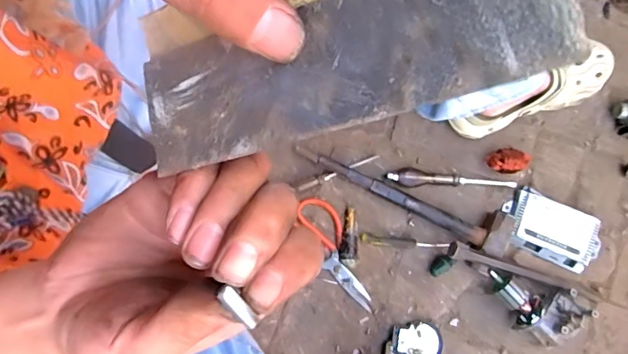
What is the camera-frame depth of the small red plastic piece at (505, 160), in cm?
75.2
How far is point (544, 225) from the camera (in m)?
0.731
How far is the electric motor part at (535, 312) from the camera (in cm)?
70.9
